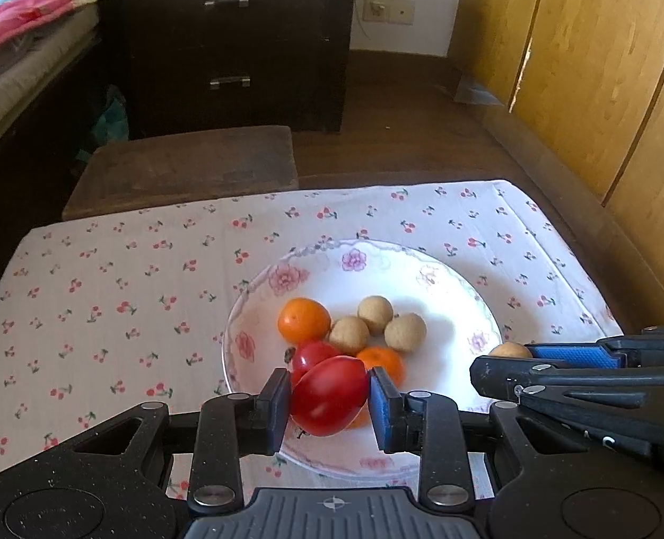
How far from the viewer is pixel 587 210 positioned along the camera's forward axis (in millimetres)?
753

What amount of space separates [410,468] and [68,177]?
2.258 feet

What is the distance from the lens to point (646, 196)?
1.879 feet

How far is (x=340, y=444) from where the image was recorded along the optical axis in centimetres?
22.3

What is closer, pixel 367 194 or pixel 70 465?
pixel 70 465

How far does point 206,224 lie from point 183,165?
0.121m

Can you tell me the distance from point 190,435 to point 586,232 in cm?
92.0

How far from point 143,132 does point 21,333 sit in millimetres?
763

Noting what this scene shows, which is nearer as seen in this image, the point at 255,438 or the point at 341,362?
the point at 255,438

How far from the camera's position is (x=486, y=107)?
3.591 ft

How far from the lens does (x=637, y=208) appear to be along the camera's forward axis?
601 mm

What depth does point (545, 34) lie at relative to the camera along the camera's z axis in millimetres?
748

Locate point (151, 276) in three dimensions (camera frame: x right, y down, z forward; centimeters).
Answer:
(-16.0, 0.5, 32.8)

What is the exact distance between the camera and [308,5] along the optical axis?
75.0 centimetres

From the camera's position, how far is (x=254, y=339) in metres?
0.267

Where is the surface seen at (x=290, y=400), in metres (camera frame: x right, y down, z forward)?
(-0.015, 0.049, 0.142)

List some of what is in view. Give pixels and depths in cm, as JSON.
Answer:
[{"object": "white flowered plate", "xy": [441, 279], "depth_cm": 30.1}, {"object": "wooden wardrobe", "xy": [627, 61], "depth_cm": 53.9}, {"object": "cherry-print cloth", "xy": [123, 300], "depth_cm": 30.6}, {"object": "dark wooden stool", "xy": [186, 170], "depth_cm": 43.8}, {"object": "dark dresser", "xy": [239, 35], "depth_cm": 77.0}, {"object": "red tomato", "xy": [330, 395], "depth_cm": 14.0}]

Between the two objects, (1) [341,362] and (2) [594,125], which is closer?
(1) [341,362]
